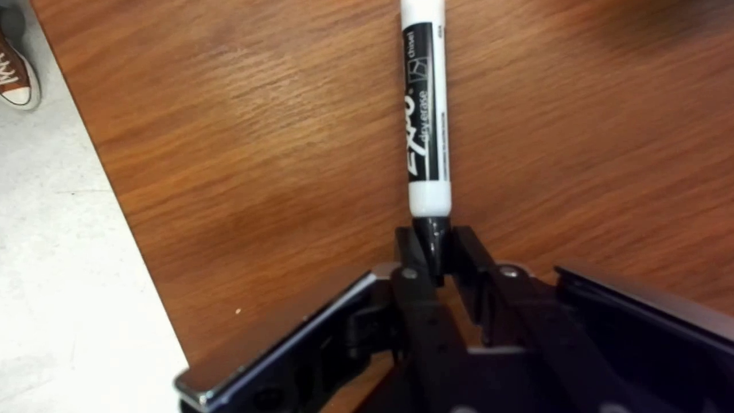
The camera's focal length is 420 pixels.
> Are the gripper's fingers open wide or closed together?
The gripper's fingers are closed together, around the end of an object.
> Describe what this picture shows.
A black gripper holds the dark cap end of an Expo dry erase marker over a wood-grain surface, with a pale floor and part of a brown shoe at the left.
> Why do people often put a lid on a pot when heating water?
A lid traps heat, so the water boils sooner.
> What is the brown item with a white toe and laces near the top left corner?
It is a shoe.
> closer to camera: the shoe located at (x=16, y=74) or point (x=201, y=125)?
point (x=201, y=125)
